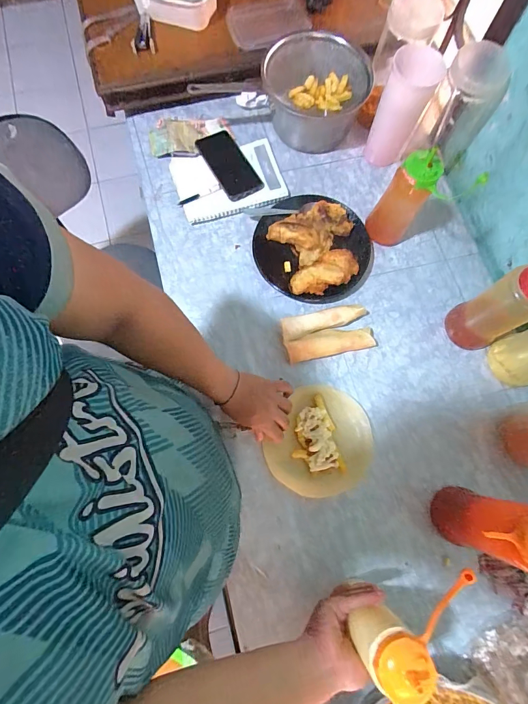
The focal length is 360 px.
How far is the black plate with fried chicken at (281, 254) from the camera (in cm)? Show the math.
Edge pixels: (251, 247), (373, 247)
True size ≈ 22.8 cm
Apparent size = 373 - 251 = 122 px
Distance = focal length * true size / apparent size = 360 * 22.8 / 122 = 67.3 cm
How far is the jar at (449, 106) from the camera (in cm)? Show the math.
Edge pixels: (502, 47), (402, 158)
True size ≈ 27.5 cm
Apparent size = sqrt((502 - 402)^2 + (158 - 47)^2) = 149 px
Distance = focal length * true size / apparent size = 360 * 27.5 / 149 = 66.4 cm
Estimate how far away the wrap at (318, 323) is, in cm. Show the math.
Edge pixels: (281, 332), (366, 309)
True size ≈ 16.2 cm
Apparent size = sqrt((366 - 281)^2 + (332 - 309)^2) = 88 px
Distance = focal length * true size / apparent size = 360 * 16.2 / 88 = 66.3 cm
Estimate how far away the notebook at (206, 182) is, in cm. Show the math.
Edge pixels: (177, 195), (279, 167)
True size ≈ 21.2 cm
Apparent size = sqrt((279 - 177)^2 + (195 - 167)^2) = 106 px
Distance = focal length * true size / apparent size = 360 * 21.2 / 106 = 72.0 cm
